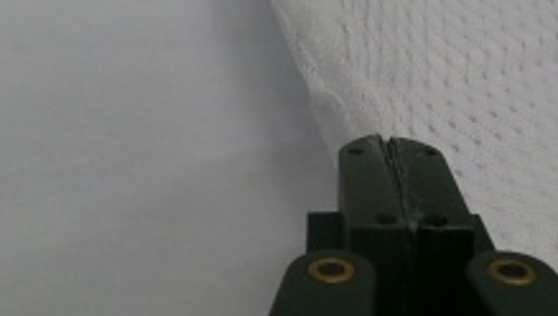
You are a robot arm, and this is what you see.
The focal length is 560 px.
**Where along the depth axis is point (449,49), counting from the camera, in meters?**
0.167 m

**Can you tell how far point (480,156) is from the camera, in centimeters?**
15.3 cm

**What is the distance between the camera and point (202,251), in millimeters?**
123 mm

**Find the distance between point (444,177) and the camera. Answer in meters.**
0.091 m

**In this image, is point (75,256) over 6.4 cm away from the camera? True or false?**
True

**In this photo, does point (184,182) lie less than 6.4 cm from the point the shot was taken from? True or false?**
False

